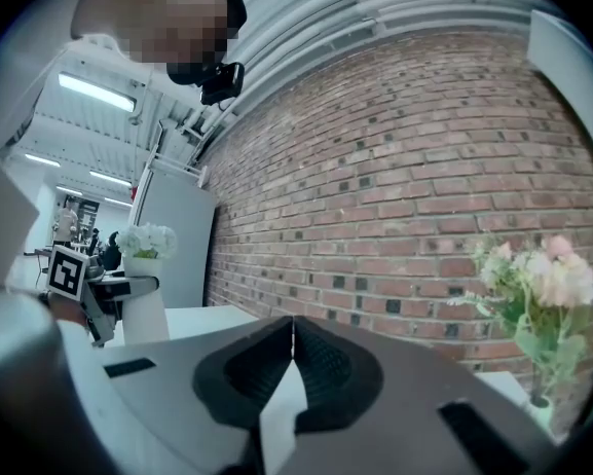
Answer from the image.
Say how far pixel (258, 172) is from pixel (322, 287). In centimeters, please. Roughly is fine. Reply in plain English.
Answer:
As the crow flies, pixel (258, 172) to pixel (322, 287) is 79 cm.
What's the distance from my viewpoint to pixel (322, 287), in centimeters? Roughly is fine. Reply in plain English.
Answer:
Pixel (322, 287) is at a depth of 54 cm.
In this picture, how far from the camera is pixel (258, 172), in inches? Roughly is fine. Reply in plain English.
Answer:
The range from the camera to pixel (258, 172) is 37 in.
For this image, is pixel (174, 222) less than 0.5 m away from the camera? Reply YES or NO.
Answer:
NO
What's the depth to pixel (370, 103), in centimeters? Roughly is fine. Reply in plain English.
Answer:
Along the camera's viewing axis, pixel (370, 103) is 54 cm out.
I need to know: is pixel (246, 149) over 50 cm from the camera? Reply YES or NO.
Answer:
YES
